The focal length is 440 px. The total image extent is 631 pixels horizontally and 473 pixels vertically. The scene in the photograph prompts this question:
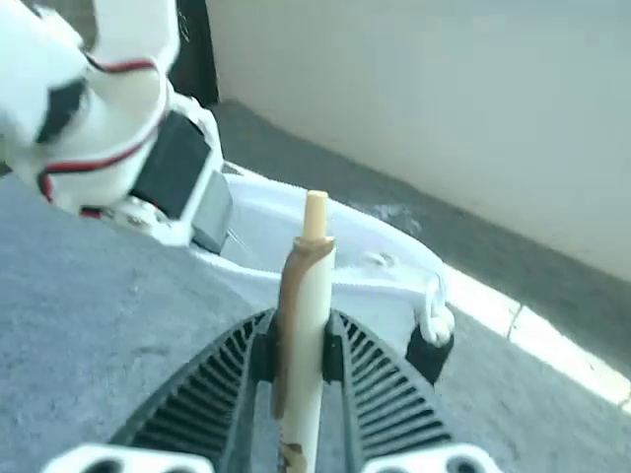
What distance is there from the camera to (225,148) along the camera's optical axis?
626 millimetres

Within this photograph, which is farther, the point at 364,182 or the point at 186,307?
the point at 364,182

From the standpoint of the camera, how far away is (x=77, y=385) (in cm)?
33.4

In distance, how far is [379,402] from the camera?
0.294 ft

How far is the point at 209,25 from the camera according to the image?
71.2 cm

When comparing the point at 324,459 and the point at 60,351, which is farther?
the point at 60,351

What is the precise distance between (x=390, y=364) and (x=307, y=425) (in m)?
0.040

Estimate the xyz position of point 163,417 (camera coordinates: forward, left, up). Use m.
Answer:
(0.085, 0.031, -0.034)

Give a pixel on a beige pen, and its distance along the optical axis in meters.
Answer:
(303, 266), 0.112 meters

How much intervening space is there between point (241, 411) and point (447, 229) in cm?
43.5

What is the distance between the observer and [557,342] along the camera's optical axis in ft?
1.237

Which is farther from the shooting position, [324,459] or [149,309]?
[149,309]

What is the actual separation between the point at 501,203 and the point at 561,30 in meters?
0.182

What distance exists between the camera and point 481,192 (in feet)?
1.658

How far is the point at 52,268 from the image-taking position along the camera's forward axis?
1.409 ft

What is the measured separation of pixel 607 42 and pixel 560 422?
0.979 ft

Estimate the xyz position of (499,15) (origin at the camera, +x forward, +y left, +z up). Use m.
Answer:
(0.406, -0.157, 0.202)

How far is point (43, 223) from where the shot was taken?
48.2cm
